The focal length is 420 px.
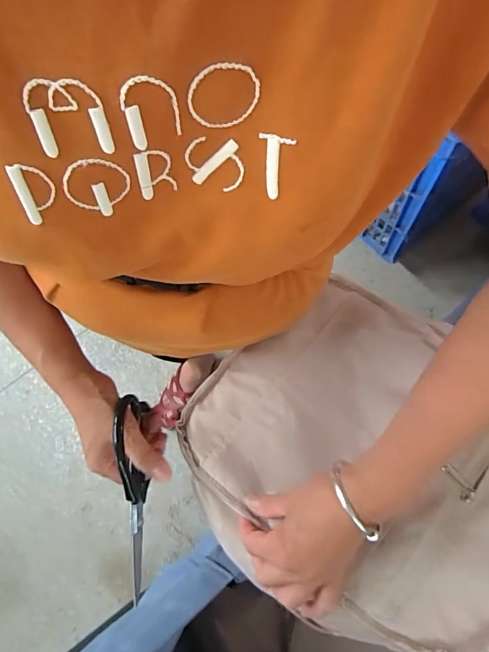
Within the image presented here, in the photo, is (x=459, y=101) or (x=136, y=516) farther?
(x=136, y=516)

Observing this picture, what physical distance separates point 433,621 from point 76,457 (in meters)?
1.080

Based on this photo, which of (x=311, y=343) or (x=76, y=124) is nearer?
(x=76, y=124)

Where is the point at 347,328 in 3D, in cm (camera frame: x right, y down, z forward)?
(12.0, 0.3, 48.2)

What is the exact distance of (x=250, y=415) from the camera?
1.449ft

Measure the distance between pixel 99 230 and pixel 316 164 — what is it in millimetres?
123

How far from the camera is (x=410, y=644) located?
1.162ft

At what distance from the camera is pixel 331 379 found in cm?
45.5

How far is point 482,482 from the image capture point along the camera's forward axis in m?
0.386

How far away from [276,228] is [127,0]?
0.402 ft

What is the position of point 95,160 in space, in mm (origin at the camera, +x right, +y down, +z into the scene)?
(-71, -79, 199)

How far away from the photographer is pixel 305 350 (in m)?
0.474

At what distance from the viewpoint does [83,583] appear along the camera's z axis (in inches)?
42.41

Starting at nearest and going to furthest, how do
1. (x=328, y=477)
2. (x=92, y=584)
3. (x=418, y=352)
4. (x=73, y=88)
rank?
(x=73, y=88) < (x=328, y=477) < (x=418, y=352) < (x=92, y=584)

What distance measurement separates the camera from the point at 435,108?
20.5 centimetres

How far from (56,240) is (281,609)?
0.833 m

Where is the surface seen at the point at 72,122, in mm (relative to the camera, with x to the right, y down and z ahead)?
(-76, -90, 183)

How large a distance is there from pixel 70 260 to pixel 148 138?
0.096 m

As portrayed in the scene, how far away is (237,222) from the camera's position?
23.9 centimetres

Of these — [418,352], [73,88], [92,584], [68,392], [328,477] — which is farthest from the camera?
[92,584]

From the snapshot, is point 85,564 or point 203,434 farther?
point 85,564

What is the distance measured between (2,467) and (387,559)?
117.9cm

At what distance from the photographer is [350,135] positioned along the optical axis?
0.633 feet
